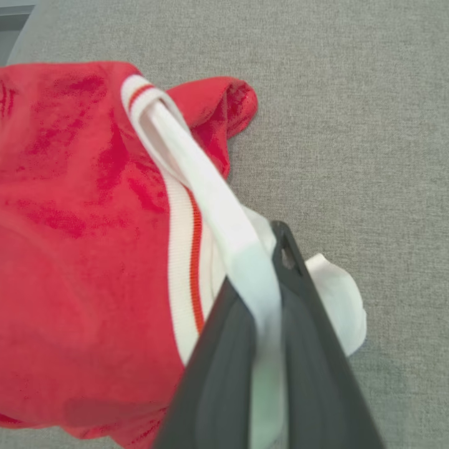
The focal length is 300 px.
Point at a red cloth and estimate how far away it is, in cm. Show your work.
Location: (30, 267)
Edge pixels: (12, 66), (44, 426)
Apparent span = √((44 - 12)² + (426 - 66)²) = 361 px
Real span ≈ 17.5 cm
Depth = focal length · real span / apparent span = 300 · 17.5 / 361 = 14.5 cm
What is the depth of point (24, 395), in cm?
12.6
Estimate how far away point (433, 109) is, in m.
0.19
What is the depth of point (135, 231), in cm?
14.2
